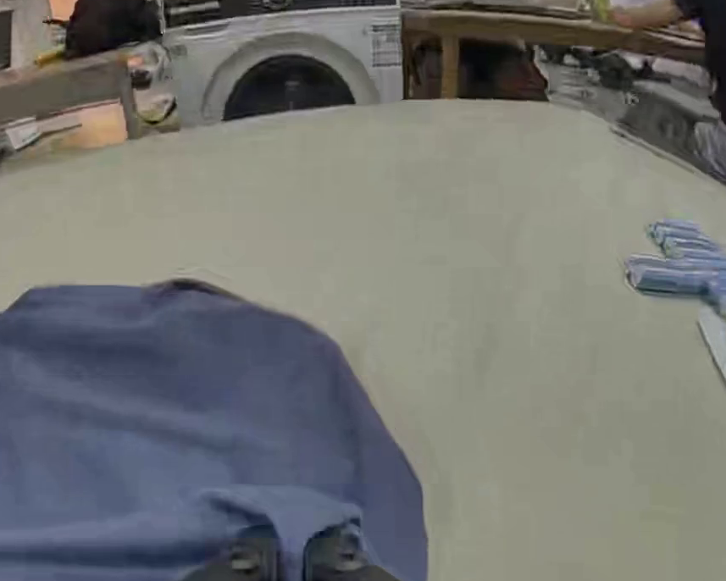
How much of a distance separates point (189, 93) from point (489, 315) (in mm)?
1082

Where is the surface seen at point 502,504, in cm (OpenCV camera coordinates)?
(6.6, 9.5, 20.1)

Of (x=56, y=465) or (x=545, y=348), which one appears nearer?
(x=56, y=465)

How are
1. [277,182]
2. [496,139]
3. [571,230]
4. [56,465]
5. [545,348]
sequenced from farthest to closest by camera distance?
[496,139], [277,182], [571,230], [545,348], [56,465]

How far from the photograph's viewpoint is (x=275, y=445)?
197mm

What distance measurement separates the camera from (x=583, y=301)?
13.15 inches

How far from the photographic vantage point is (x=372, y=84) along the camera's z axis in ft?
3.836

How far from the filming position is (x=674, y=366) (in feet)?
0.898

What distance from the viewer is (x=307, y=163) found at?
60.8 cm

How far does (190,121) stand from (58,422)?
1127 mm

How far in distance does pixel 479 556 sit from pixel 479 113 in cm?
80.5

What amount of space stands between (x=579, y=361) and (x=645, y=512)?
0.354 ft

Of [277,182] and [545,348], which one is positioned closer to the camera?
[545,348]

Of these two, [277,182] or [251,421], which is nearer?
[251,421]

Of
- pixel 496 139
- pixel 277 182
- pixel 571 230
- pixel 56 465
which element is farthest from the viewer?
pixel 496 139

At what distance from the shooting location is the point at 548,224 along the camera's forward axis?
17.24 inches

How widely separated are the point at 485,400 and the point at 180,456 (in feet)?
0.531

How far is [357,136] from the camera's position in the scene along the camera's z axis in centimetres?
71.2

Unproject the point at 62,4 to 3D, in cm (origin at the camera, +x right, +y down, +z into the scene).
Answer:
(-355.5, -368.4, 452.4)

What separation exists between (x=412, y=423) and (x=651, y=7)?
1.345 metres

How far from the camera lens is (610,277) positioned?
0.361m

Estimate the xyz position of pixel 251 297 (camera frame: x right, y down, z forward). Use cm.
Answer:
(-8.0, 0.5, 34.0)

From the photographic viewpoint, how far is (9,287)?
368mm
